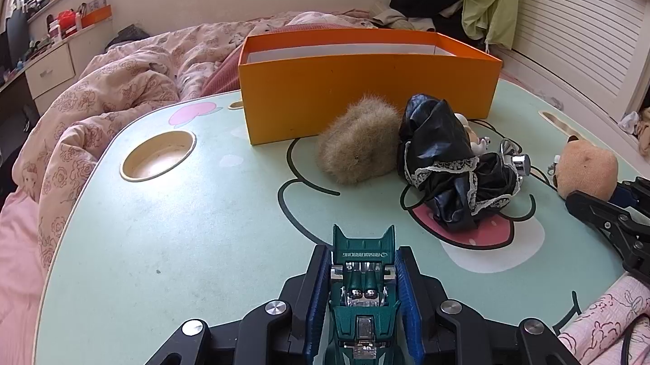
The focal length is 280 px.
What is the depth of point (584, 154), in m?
0.167
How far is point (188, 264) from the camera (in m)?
0.119
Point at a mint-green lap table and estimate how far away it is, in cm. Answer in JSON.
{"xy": [181, 243], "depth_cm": 12.9}
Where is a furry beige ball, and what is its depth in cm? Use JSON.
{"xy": [358, 146], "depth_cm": 15.5}
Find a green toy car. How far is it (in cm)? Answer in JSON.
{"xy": [364, 315], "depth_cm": 9.0}
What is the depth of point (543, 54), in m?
0.758
